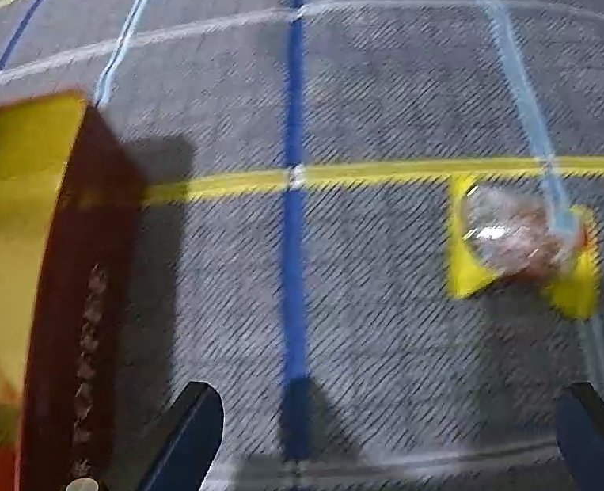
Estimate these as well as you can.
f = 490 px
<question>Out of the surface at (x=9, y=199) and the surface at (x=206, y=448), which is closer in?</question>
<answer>the surface at (x=206, y=448)</answer>
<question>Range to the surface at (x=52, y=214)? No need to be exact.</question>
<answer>14 centimeters</answer>
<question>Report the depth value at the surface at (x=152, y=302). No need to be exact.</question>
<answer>17 centimeters</answer>
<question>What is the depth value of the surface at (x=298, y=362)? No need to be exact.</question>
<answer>16 centimeters</answer>
